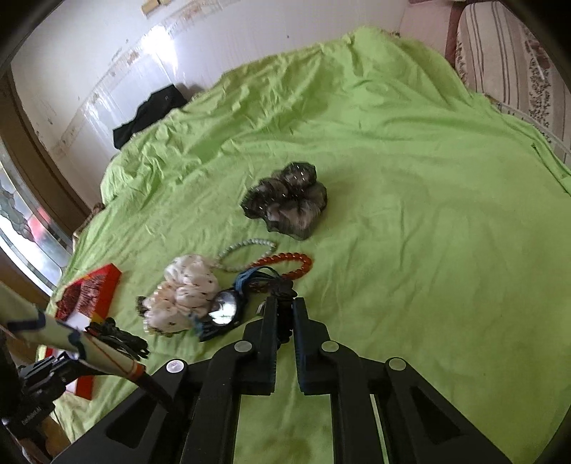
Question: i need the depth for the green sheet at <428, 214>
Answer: 17.9 centimetres

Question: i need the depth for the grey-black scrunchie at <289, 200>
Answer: 22.9 centimetres

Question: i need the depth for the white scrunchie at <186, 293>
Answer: 20.1 centimetres

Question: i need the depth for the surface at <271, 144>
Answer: 39.9 centimetres

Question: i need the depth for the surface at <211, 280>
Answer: 21.4 centimetres

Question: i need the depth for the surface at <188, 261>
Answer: 22.1 centimetres

